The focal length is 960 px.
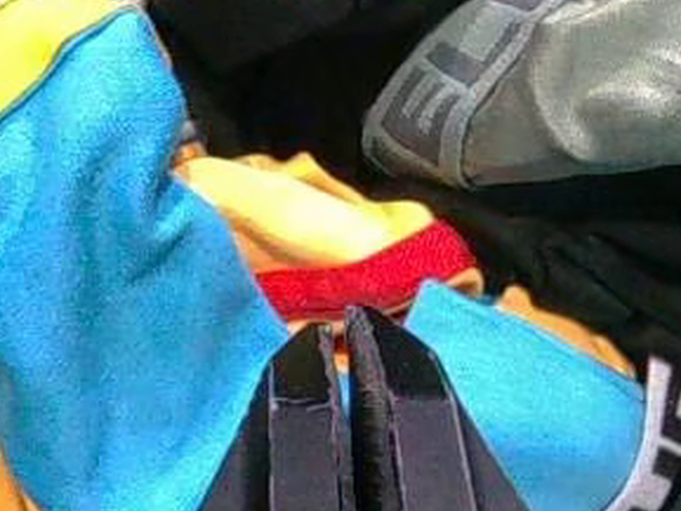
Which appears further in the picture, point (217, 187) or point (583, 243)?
point (583, 243)

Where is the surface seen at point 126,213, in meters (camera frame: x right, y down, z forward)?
(-0.032, -0.006, 0.140)

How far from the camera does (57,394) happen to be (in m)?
0.14

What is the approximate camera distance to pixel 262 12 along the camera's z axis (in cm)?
17.2

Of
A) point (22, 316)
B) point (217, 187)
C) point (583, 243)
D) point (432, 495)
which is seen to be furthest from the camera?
point (583, 243)

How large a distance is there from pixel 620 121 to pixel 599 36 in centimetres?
1.5

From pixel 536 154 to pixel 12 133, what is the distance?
9.2 centimetres

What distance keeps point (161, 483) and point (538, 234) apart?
0.287 ft

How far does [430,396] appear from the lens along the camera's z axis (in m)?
0.09

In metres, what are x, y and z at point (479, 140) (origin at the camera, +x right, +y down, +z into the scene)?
(0.026, -0.022, 0.186)

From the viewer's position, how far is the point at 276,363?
0.10 m

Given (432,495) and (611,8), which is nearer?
(432,495)

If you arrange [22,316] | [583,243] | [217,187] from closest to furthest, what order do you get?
[22,316] < [217,187] < [583,243]

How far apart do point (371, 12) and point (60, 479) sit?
108 mm

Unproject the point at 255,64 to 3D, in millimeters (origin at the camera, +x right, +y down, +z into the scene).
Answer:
(-17, -37, 188)

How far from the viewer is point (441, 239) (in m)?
0.19

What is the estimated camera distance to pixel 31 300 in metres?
0.14

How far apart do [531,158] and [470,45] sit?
29mm

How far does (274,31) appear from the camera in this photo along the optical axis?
0.570 ft

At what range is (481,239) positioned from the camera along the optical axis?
19.2 cm

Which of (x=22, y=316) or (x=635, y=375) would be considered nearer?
(x=22, y=316)

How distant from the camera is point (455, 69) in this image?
7.61 inches
